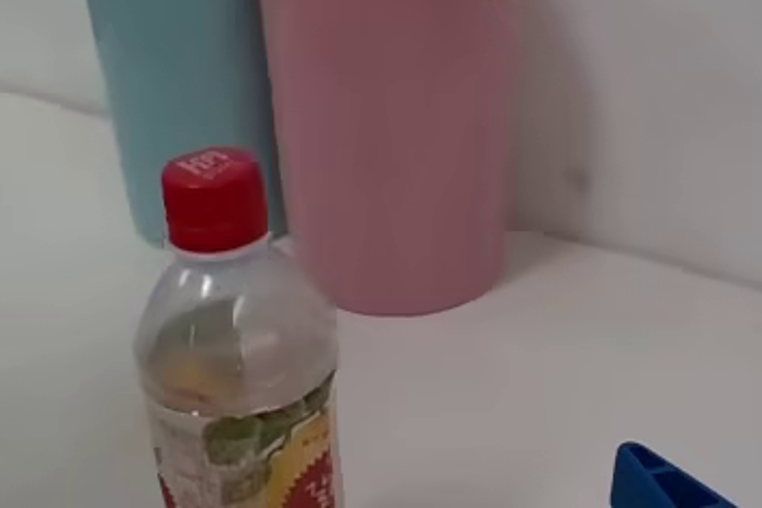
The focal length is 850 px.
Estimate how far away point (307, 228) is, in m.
0.555
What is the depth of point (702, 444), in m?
0.423
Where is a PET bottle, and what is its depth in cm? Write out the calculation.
Position in the image: (242, 437)
Endpoints: (150, 431), (335, 416)
Apparent size = √((335 − 150)² + (431 − 416)²) = 186 px
Real size ≈ 6.1 cm
Distance = focal length × real size / apparent size = 850 × 6.1 / 186 = 27.9 cm
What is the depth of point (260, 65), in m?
0.581
